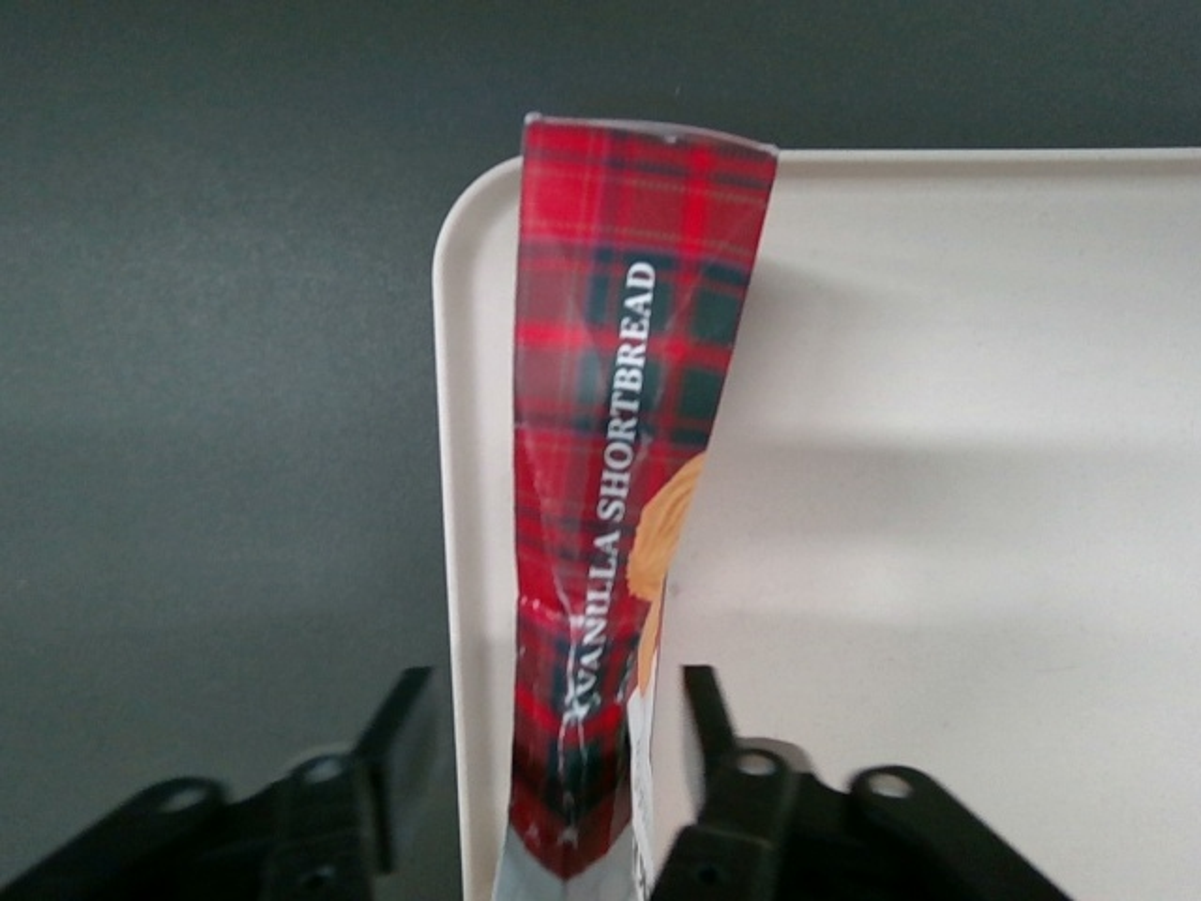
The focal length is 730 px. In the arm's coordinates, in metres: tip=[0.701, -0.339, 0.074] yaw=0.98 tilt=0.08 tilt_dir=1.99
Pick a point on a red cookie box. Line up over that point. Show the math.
Red cookie box: at (618, 488)
Where the gripper would land: (552, 693)
Offset right in the picture ≈ 0.013 m
Offset up in the picture ≈ 0.053 m
Picture right, in the arm's axes = (cos(yaw), sin(yaw)) = (cos(0.98), sin(0.98)) = (0.557, 0.830)
Picture up, in the arm's axes = (-sin(yaw), cos(yaw)) = (-0.830, 0.557)
Move = offset right · picture right + offset up · picture up = 0.013 · (0.557, 0.830) + 0.053 · (-0.830, 0.557) = (-0.037, 0.040) m
Target = tip + move = (0.701, -0.339) + (-0.037, 0.040) = (0.664, -0.299) m
Length of the move = √((-0.037)² + 0.040²) = 0.054 m
Lined up to begin with (within 0.02 m)? 0.054 ≥ 0.02, so no
